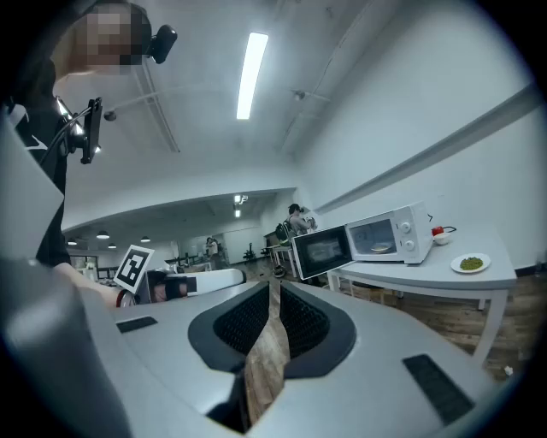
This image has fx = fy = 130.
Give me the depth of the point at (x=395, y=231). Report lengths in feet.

1.5 feet

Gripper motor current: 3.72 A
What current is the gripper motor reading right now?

3.72 A

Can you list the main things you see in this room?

There is a table with an open microwave and a plate of green food, a ceiling light, a black-and-white square marker, and a few people.

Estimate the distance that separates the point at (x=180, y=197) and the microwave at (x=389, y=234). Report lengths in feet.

10.3 feet

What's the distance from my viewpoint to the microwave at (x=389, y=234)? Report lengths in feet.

2.3 feet

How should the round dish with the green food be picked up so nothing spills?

Grip it gently by the rim and keep it level while lifting.

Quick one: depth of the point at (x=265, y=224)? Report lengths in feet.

15.3 feet

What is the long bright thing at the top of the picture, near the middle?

A ceiling light.

